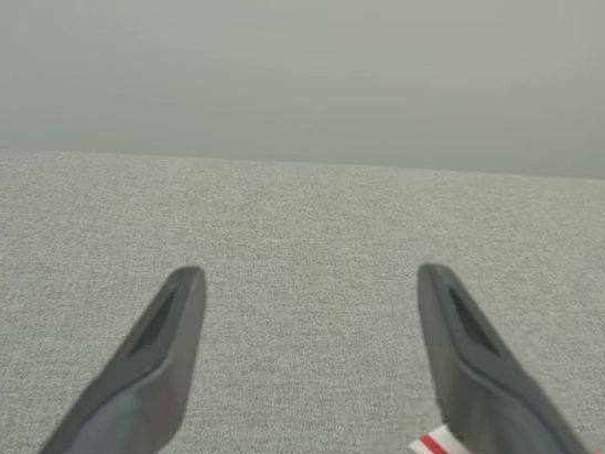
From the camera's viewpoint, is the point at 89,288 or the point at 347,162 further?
the point at 347,162

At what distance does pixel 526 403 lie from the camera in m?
0.075

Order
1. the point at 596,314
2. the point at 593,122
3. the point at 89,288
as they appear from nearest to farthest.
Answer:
the point at 89,288, the point at 596,314, the point at 593,122

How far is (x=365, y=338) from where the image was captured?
0.866 feet

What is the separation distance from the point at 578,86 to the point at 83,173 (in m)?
0.560

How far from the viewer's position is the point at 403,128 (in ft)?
2.178

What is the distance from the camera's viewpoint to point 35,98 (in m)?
0.634

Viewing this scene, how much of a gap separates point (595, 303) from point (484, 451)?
273 millimetres

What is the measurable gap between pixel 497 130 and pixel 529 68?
0.079 m

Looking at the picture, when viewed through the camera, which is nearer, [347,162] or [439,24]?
[439,24]

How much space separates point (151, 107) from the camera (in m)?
0.642

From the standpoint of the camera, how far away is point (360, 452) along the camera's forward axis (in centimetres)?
21.3

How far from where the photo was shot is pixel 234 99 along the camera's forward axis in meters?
0.640

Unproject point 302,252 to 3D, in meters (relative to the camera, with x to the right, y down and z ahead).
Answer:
(0.000, 0.015, 0.316)

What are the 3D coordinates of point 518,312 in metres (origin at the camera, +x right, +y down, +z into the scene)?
(0.117, 0.046, 0.292)

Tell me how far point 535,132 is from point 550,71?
0.078 meters

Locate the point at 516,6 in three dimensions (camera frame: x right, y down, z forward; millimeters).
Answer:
(230, -238, 586)

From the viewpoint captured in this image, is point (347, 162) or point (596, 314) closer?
point (596, 314)

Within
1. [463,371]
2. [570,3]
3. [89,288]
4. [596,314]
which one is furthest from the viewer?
[570,3]

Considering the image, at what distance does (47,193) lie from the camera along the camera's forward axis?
347 millimetres

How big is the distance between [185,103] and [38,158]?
0.864 feet

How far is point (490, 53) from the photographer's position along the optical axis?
61.5 cm

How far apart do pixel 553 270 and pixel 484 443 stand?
0.930 ft
